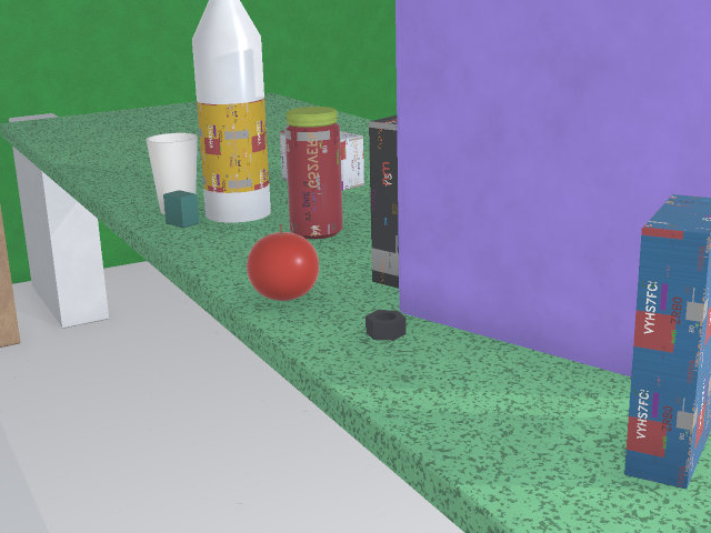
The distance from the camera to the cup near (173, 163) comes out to 50.2 inches.
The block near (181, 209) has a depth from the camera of 48.6 inches.
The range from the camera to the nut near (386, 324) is 34.3 inches.
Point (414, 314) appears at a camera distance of 36.6 inches.
